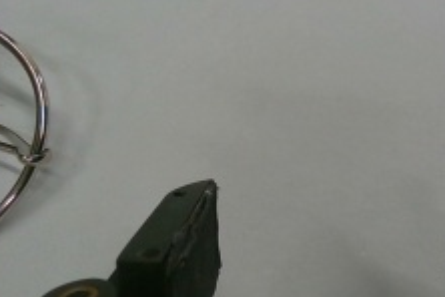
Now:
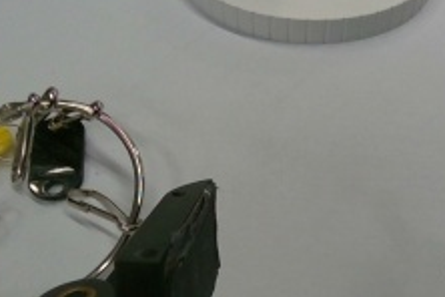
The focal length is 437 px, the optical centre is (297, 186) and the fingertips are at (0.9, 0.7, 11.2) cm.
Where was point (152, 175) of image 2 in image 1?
[65, 102]
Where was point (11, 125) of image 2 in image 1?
out of view
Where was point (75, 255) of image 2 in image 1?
out of view
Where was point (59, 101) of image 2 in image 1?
out of view
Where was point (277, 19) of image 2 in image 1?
out of view
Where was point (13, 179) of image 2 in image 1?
out of view
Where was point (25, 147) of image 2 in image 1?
out of view
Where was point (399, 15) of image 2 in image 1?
out of view
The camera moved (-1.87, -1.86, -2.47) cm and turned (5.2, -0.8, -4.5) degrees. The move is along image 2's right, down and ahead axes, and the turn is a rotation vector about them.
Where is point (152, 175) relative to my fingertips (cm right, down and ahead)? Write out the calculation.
In image 1: (65, 102)
Lens distortion: small
Without the rotation = (65, 102) rotated by (-5.2, 0.8, 4.5) degrees = (82, 126)
Parallax in x = 82 - 152 = -70 px
Pixels from centre = 82 - 297 = -215 px
Depth = (focal length × move right - pixels from centre × move ahead) / parallax = (437 × (-1.87) - (-215) × (-2.47)) / (-70) = (-817.19 - 531.05) / (-70) = -1348.24 / (-70) = 19.3 cm
Right of the camera = (x - centre x) × depth / focal length = (152 - 297) × 19.3 / 437 = -6.4 cm
Down from the camera = (y - centre y) × depth / focal length = (175 - 186) × 19.3 / 437 = -0.5 cm
Offset = (right, down, depth) - fingertips = (-6.4, -0.5, 19.3) - (0.9, 0.7, 11.2) = (-7.3, -1.2, 8.1) cm
Between the fingers? no
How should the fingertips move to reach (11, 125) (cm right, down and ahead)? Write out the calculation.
In image 1: out of view, so can't triangulate
Estimated depth ≈ 19.4 cm
Right of the camera ≈ -12.9 cm
Down from the camera ≈ -2.7 cm
Offset = (right, down, depth) - fingertips = (-12.9, -2.7, 19.4) - (0.9, 0.7, 11.2) = (-13.8, -3.4, 8.2) cm
Between the fingers? no
